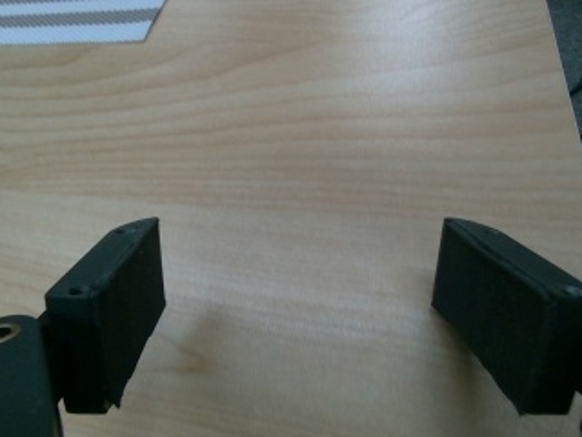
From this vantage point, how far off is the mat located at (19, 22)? Roughly 20.8 centimeters
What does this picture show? It shows an open black gripper over a mostly empty wooden table, with the corner of a striped mat in view.
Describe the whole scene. The view looks down at a light wood-grain tabletop that is mostly bare. Two black gripper fingers reach in from the lower left and lower right, with nothing held between them. Part of a grey and white striped mat shows at the top left, and a dark area is visible past the table's edge on the right.
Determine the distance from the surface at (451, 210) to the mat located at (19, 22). Roughly 24.1 centimeters
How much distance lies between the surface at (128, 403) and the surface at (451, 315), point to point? Roughly 8.6 centimeters
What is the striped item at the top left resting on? The striped item is lying on the wooden table.
